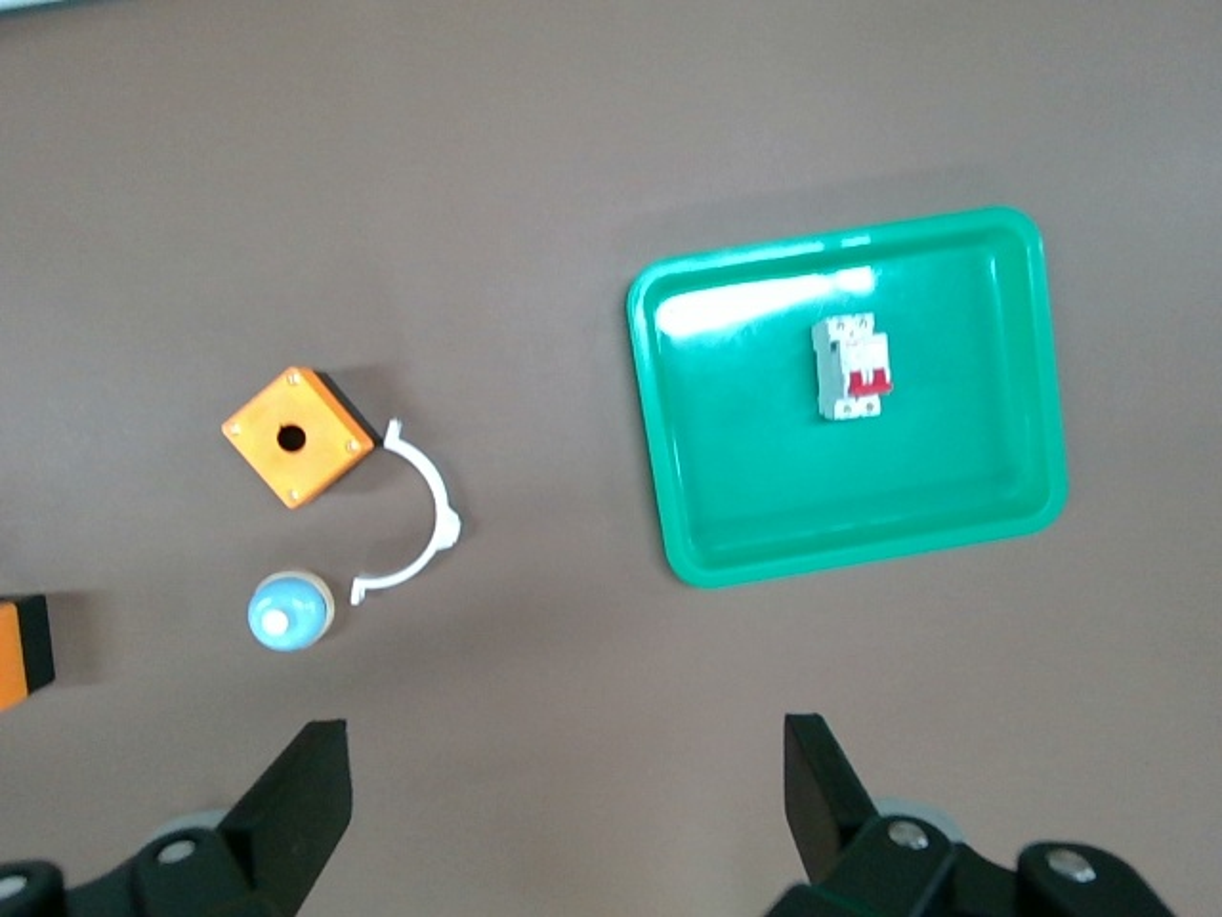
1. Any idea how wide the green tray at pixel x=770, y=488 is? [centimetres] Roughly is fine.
33 centimetres
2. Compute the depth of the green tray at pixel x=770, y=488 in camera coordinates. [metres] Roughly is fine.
0.61 metres
